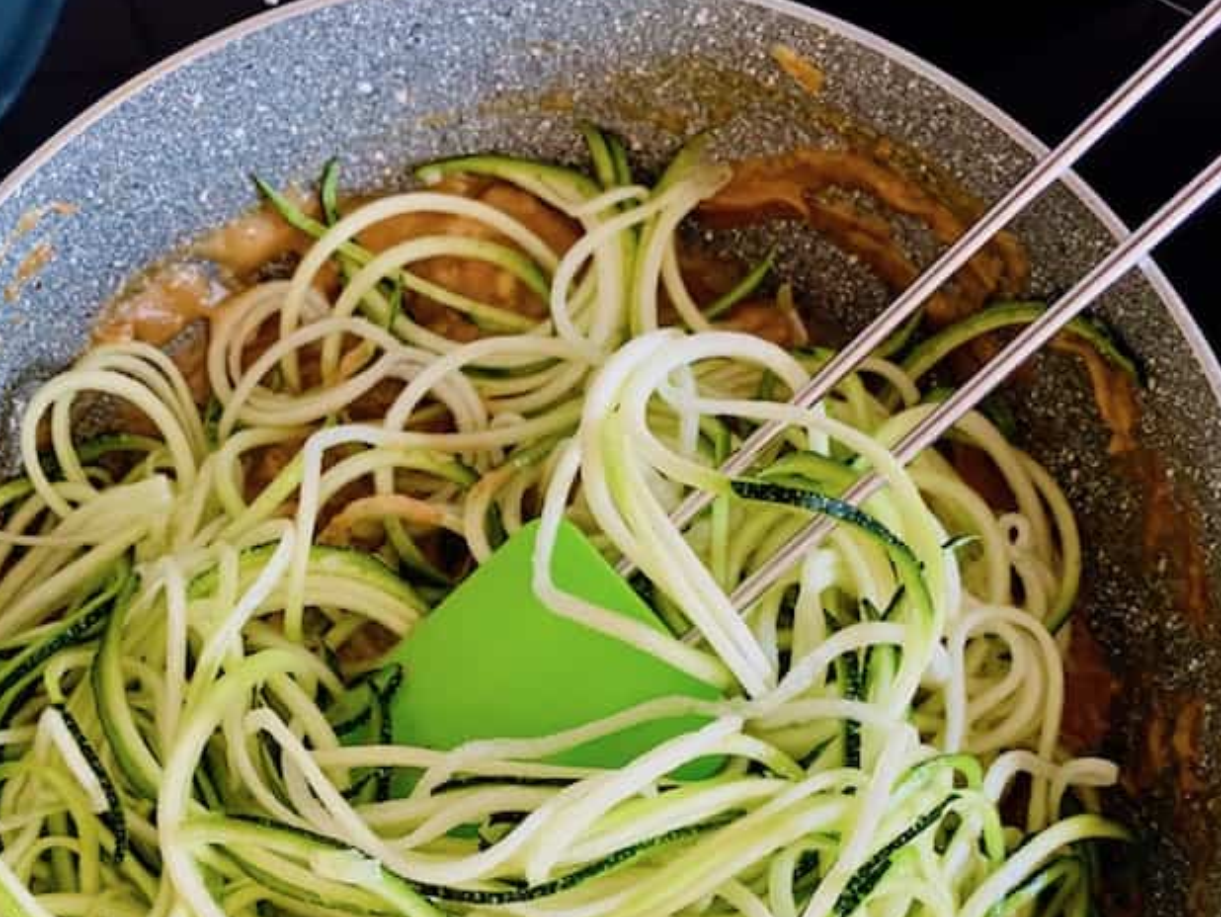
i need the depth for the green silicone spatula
I'd say 52.3 cm.
